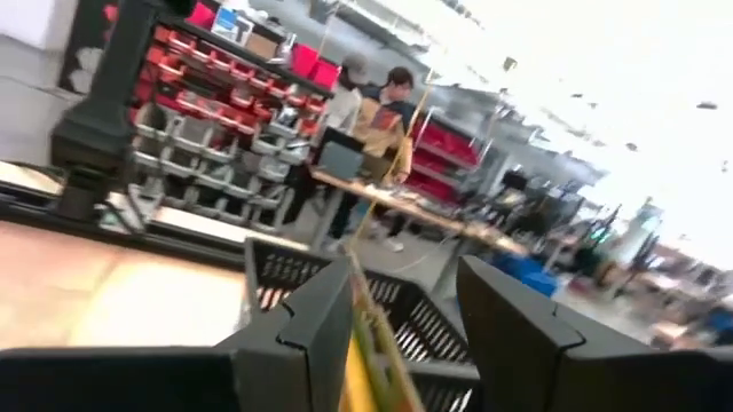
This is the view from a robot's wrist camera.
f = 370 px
Please report the distance between the lens and the people at <367, 115>.
From the lens, the people at <367, 115> is about 2.63 m away.
Which is farther away in this picture, the surface at <466, 141> or the surface at <244, 205>?
Measured from the camera, the farther of the surface at <466, 141> and the surface at <244, 205> is the surface at <466, 141>.
Which has the lower depth value, the surface at <661, 307> or the surface at <336, 87>?
Of the surface at <661, 307> and the surface at <336, 87>, the shallower in depth is the surface at <336, 87>.
